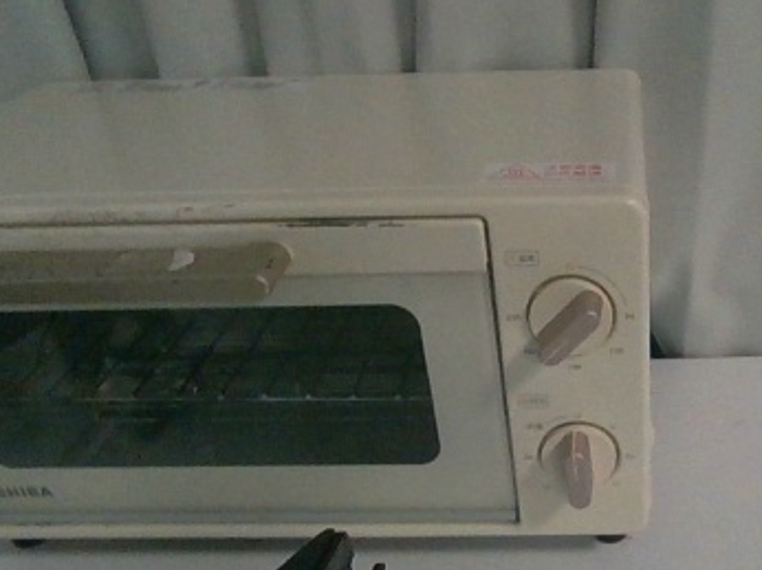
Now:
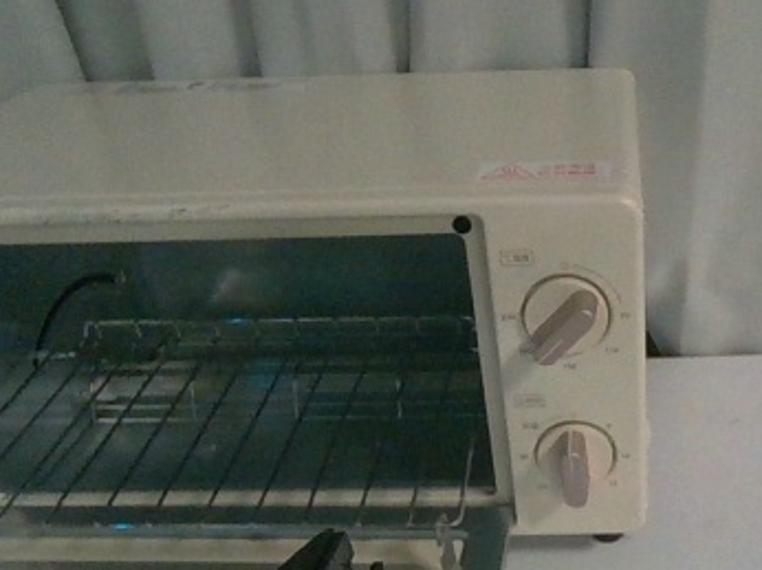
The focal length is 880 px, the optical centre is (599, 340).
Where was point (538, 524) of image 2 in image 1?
[541, 525]
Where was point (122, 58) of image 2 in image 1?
[127, 56]
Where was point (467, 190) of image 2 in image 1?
[473, 190]
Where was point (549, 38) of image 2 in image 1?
[555, 39]
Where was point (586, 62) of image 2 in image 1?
[592, 63]
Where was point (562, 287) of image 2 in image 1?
[567, 287]
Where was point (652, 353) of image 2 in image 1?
[656, 354]
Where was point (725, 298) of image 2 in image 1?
[728, 299]
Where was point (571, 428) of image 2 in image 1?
[575, 428]
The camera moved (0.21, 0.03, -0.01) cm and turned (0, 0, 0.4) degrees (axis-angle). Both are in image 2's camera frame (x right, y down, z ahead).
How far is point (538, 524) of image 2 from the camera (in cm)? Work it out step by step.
In image 1: (541, 525)
Lens distortion: small
Corrected for the turn = (541, 525) rotated by (0, 0, -0.4) degrees = (542, 525)
Disparity in x = 542 − 538 = 4 px, too small to triangulate
Estimated depth ≈ 42.6 cm
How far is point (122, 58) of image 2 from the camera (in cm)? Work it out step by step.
In image 1: (127, 56)
Lens distortion: small
Corrected for the turn = (127, 56) rotated by (0, 0, -0.4) degrees = (125, 59)
Disparity in x = 125 − 122 = 3 px, too small to triangulate
Estimated depth ≈ 51.4 cm
